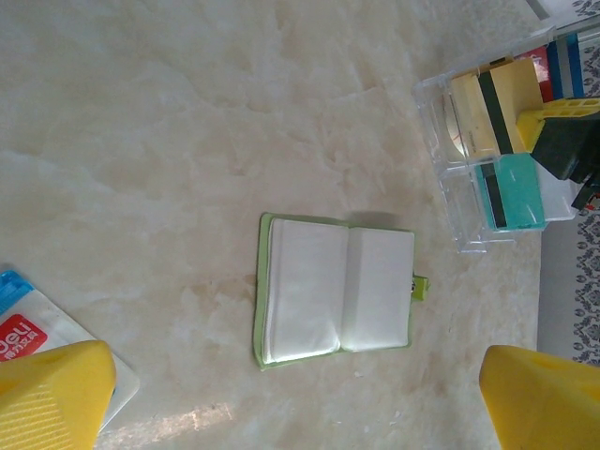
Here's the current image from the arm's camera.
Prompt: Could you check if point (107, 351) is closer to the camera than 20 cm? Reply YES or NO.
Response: YES

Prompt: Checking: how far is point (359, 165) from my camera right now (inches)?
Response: Roughly 12.2 in

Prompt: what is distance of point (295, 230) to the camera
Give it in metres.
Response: Roughly 0.261 m

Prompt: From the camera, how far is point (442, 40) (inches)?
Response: Roughly 15.7 in

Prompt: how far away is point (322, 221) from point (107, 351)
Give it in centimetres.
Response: Roughly 20.6 cm

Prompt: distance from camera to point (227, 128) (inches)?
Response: Roughly 9.0 in

